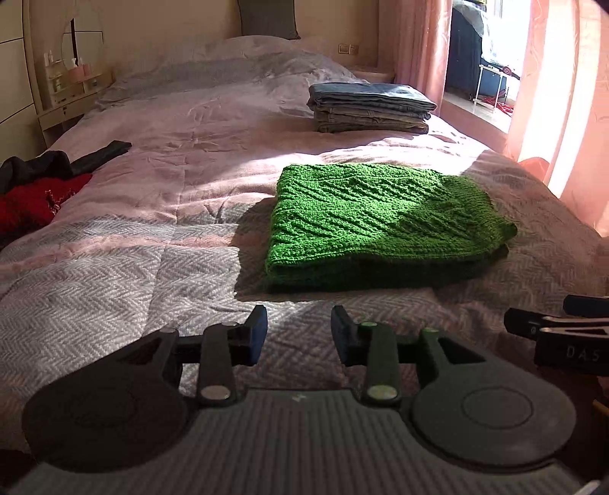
> How far from the camera would you say the spot at (387, 62) is?
A: 175.6 centimeters
B: 22.2 centimeters
C: 44.3 centimeters
D: 88.2 centimeters
A
> How far from the camera would you say the spot at (97, 335) is?
A: 18.7 centimeters
B: 12.1 centimeters
C: 7.8 centimeters
A
> How far from the camera would you say the spot at (397, 178) is?
A: 54.2 centimeters
B: 34.7 centimeters
B
> How far from the camera would you say the spot at (493, 328) is?
A: 11.5 centimeters
B: 58.6 centimeters
C: 19.8 centimeters
D: 34.0 centimeters
C
> How far from the camera would you say the spot at (311, 291) is?
A: 11.5 centimeters
B: 25.9 centimeters
C: 17.3 centimeters
B
